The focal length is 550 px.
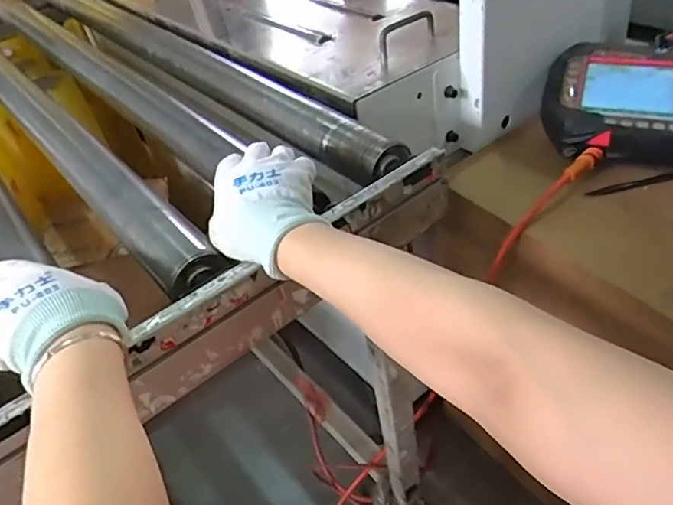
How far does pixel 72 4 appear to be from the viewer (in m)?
1.167

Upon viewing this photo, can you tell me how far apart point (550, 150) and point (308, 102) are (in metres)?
0.314

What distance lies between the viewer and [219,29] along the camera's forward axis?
154.4 cm

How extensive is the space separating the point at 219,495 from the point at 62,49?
844mm

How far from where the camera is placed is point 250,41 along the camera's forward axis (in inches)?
60.66

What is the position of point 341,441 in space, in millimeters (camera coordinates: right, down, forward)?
(10, 342, 987)

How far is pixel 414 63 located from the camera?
73.6 cm

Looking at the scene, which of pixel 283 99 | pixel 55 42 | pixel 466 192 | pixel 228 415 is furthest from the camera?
pixel 228 415

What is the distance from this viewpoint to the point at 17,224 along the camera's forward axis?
1.860ft

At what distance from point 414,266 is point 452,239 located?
411 millimetres

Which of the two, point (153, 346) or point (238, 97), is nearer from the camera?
point (153, 346)

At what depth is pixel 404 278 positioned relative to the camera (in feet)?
1.119

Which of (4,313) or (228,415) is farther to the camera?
(228,415)

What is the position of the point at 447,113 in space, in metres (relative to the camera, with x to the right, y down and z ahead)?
(0.150, -0.187, 0.734)

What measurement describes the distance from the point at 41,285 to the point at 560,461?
14.13 inches

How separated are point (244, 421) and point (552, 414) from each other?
1008 mm

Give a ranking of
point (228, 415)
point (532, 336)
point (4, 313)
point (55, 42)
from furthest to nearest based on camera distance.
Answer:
point (228, 415) → point (55, 42) → point (4, 313) → point (532, 336)

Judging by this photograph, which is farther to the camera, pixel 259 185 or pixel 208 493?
pixel 208 493

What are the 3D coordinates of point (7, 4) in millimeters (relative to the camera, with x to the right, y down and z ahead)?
(-664, -502, 1184)

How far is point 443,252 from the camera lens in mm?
780

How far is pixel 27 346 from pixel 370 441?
2.231 ft

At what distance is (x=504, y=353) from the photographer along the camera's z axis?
28.8 centimetres

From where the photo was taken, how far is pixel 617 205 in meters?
0.621
